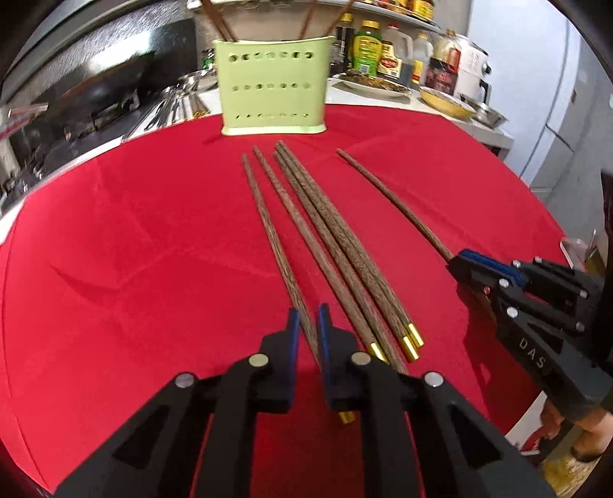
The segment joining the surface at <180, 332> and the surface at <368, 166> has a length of 23.4 centimeters.
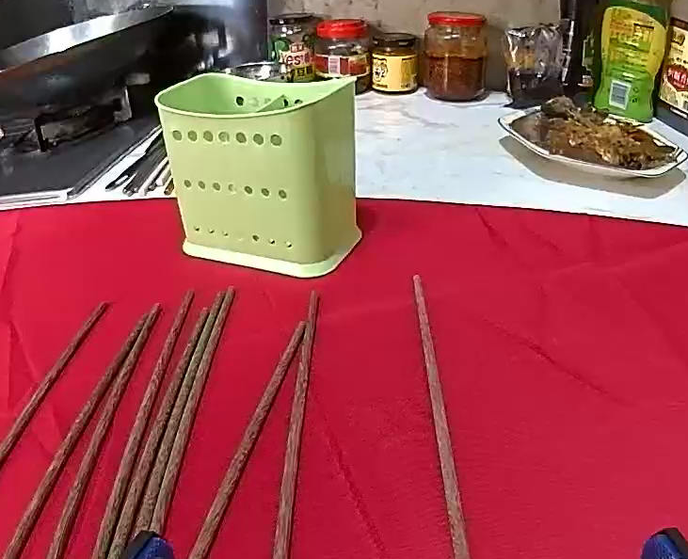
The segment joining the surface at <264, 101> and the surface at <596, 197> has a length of 33.7 centimeters.
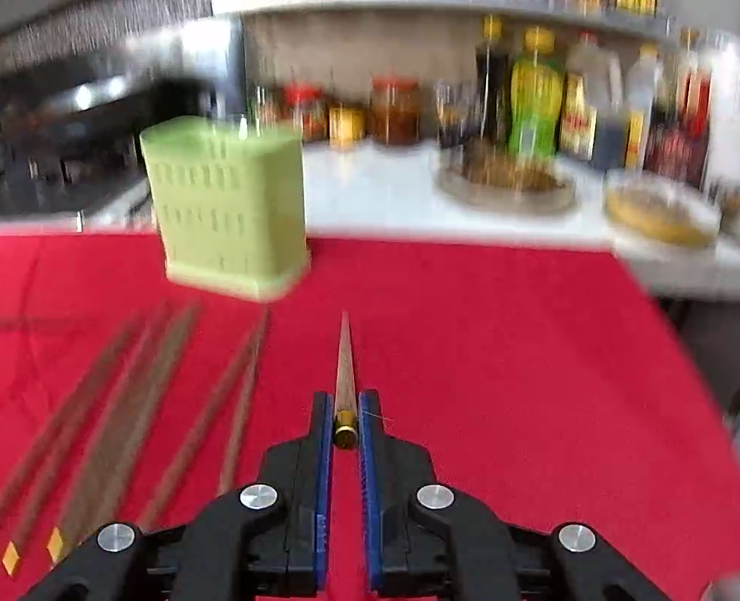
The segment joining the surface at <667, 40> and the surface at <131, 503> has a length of 94.4 centimeters.
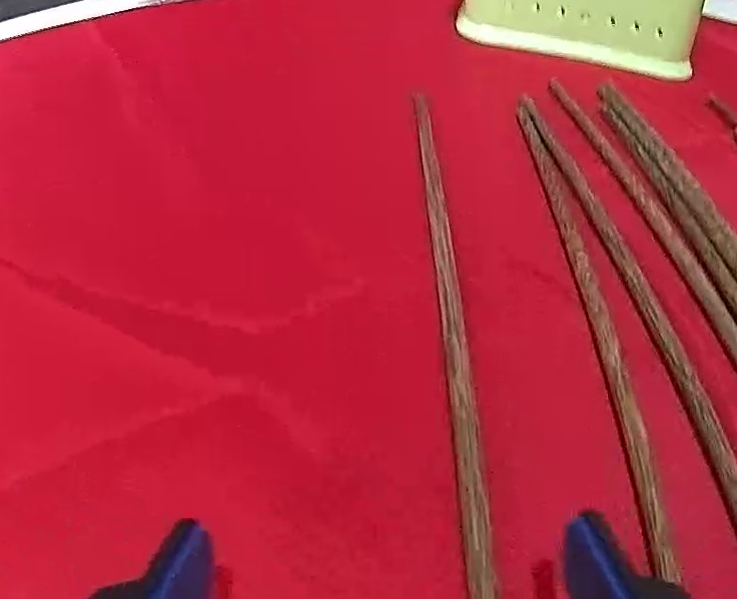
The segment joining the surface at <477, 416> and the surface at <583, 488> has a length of 3.5 centimeters.
